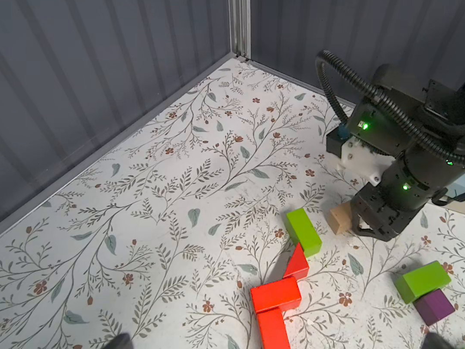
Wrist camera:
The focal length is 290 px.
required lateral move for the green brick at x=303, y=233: right
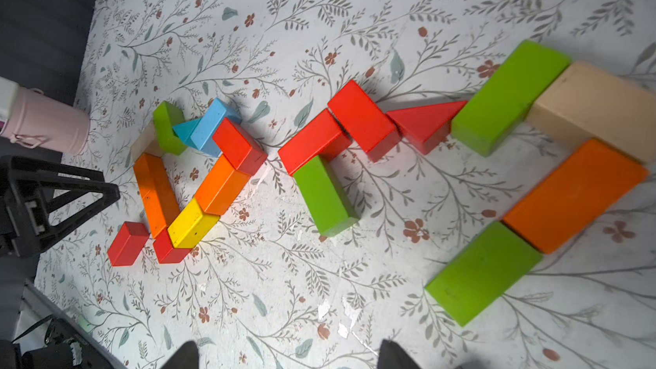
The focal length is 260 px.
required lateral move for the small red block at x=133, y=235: left
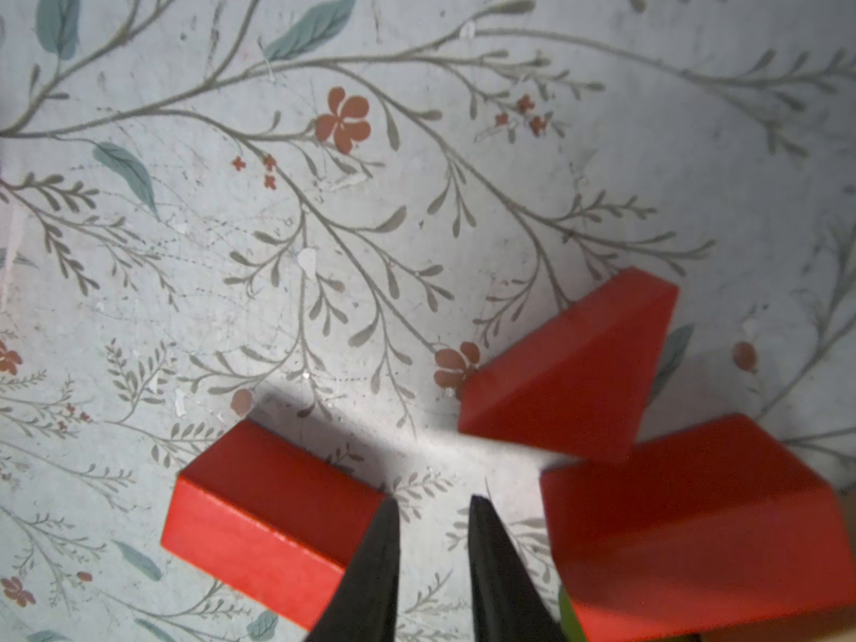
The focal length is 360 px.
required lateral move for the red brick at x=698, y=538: right
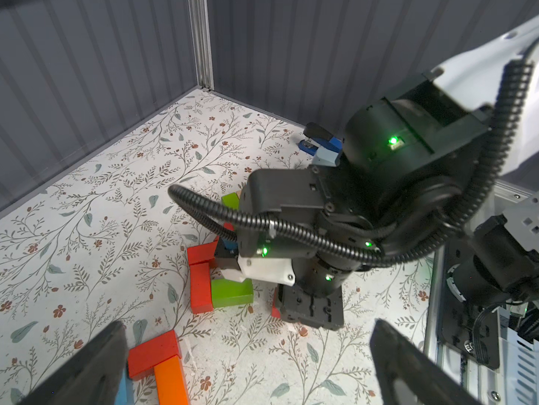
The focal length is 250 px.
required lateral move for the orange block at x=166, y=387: left
